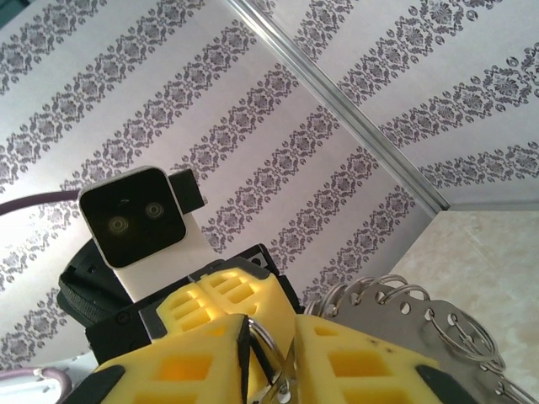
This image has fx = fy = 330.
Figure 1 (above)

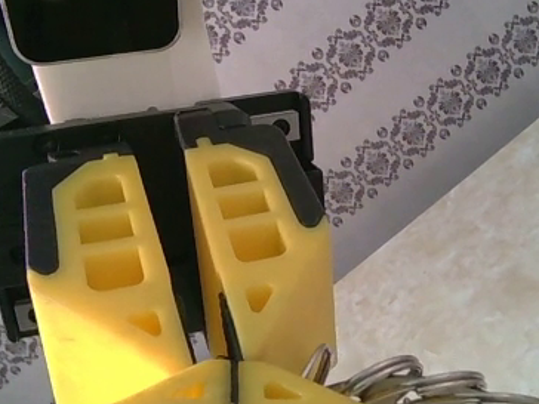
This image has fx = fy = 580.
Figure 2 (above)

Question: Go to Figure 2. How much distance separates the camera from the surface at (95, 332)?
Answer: ~4.0 inches

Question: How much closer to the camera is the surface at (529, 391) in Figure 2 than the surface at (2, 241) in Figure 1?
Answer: 8.4 inches

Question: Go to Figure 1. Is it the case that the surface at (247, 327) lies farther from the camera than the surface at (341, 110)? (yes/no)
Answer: no

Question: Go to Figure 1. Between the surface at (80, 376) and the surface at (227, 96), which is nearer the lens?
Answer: the surface at (80, 376)

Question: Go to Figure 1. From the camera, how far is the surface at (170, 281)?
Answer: ~6.9 inches

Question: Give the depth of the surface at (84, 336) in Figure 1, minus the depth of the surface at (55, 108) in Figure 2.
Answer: 20.7 inches

